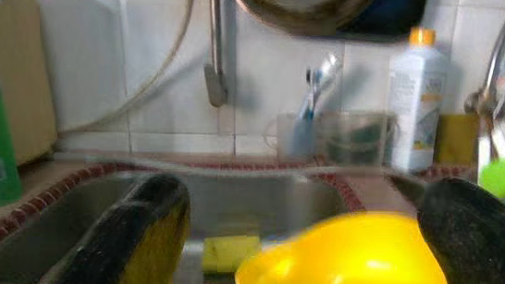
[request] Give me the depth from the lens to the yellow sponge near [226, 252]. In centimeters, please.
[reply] Roughly 61 centimeters.
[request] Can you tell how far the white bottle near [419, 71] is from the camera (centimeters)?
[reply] It's 57 centimeters away.
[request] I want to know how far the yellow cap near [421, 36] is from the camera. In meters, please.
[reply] That's 0.58 meters.
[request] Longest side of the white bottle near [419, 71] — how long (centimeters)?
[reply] Probably 23 centimeters.
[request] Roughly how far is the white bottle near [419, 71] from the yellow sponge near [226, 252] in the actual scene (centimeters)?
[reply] I'd say 42 centimeters.
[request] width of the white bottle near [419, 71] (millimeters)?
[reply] Roughly 84 millimeters.
